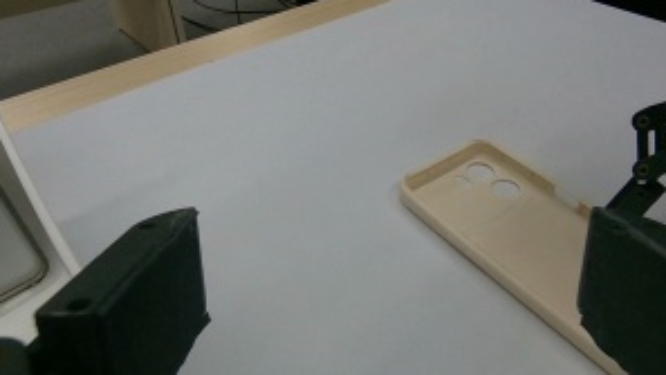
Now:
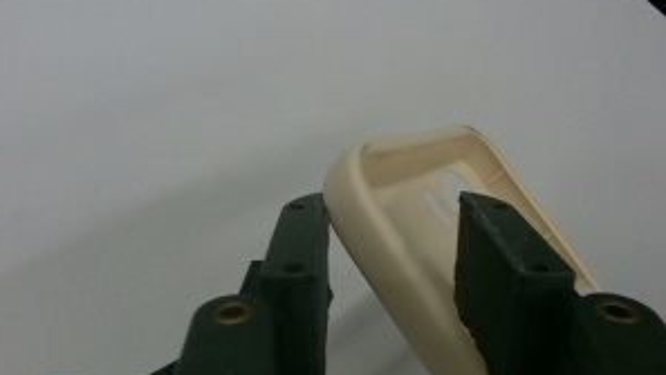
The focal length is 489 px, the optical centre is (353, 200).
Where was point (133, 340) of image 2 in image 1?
[332, 226]
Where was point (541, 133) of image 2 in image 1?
[573, 104]
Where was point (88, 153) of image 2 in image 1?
[285, 154]
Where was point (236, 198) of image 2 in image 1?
[373, 162]
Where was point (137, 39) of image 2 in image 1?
[296, 103]
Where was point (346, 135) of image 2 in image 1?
[432, 125]
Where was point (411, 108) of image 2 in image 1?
[472, 106]
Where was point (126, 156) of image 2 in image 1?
[306, 152]
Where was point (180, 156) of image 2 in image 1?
[335, 148]
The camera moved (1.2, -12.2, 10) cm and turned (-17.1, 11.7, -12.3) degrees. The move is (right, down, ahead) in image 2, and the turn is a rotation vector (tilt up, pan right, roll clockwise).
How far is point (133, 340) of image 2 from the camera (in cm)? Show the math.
In image 1: (332, 226)
Lens distortion: small
With the camera's turn undone = (332, 226) rotated by (17.1, -11.7, 12.3) degrees = (238, 60)
Parallax in y = 60 - 340 = -280 px
Pixels from centre = 60 - 200 = -140 px
Depth = (focal length · move down - pixels from centre · move ahead) / parallax = (489 · (-12.2) - (-140) · 10) / (-280) = (-5965.8 - (-1400)) / (-280) = -4565.8 / (-280) = 16.3 cm
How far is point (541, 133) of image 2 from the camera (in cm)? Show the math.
In image 1: (573, 104)
Lens distortion: small
With the camera's turn undone = (573, 104) rotated by (17.1, -11.7, 12.3) degrees = (507, -5)
Parallax in y = -5 - 133 = -138 px
Pixels from centre = -5 - 200 = -205 px
Depth = (focal length · move down - pixels from centre · move ahead) / parallax = (489 · (-12.2) - (-205) · 10) / (-138) = (-5965.8 - (-2050)) / (-138) = -3915.8 / (-138) = 28.4 cm
